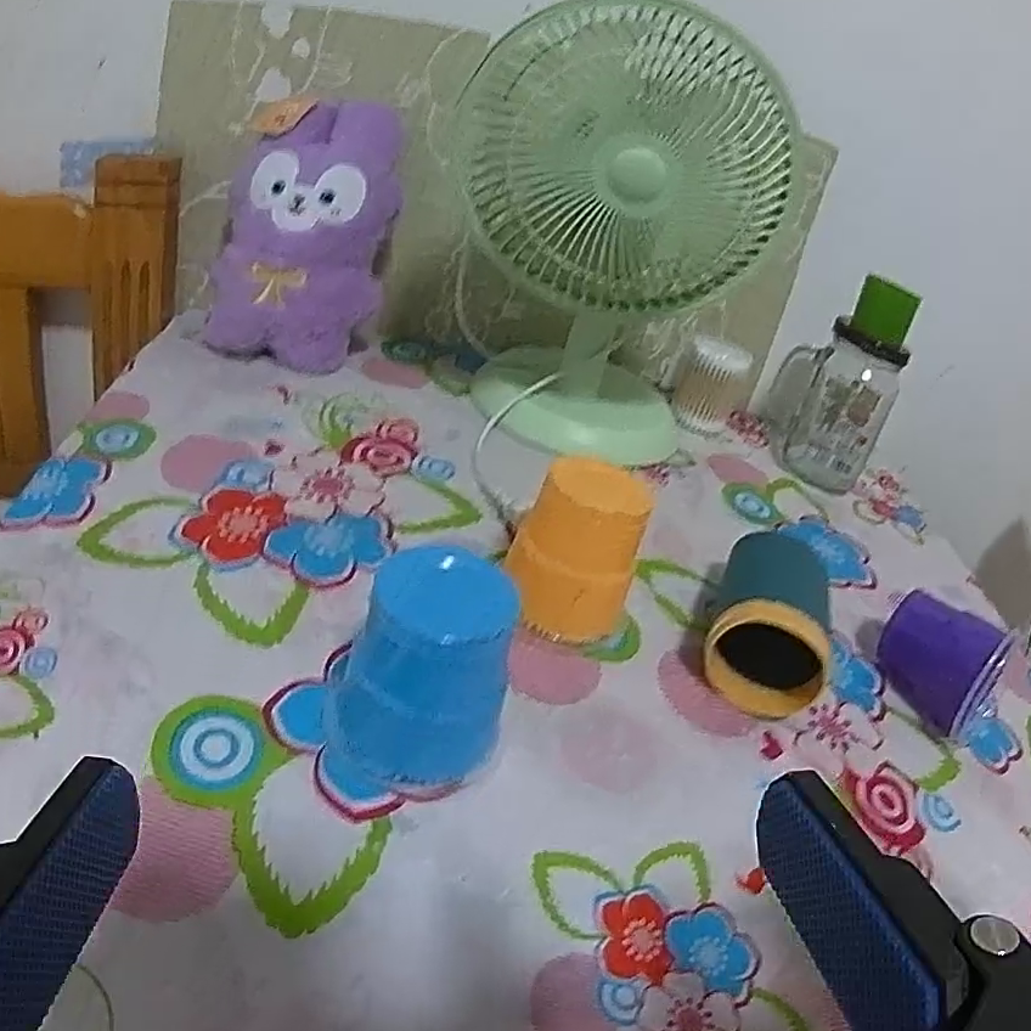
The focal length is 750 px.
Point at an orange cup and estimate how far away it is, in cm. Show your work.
Location: (572, 559)
Edges: (550, 636), (600, 460)
Apparent size = √((600 - 550)² + (636 - 460)²) = 183 px
Actual size ≈ 8.9 cm
Distance from the camera = focal length × actual size / apparent size = 750 × 8.9 / 183 = 36.5 cm
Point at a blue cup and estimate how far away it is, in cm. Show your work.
Location: (417, 697)
Edges: (354, 641), (504, 701)
Apparent size = √((504 - 354)² + (701 - 641)²) = 162 px
Actual size ≈ 6.0 cm
Distance from the camera = focal length × actual size / apparent size = 750 × 6.0 / 162 = 27.8 cm
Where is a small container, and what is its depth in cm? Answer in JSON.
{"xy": [843, 411], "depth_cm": 55.4}
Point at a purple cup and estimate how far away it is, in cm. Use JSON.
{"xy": [944, 658], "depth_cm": 35.1}
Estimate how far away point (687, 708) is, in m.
0.352
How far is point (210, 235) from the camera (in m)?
0.607
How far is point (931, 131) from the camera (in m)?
0.521
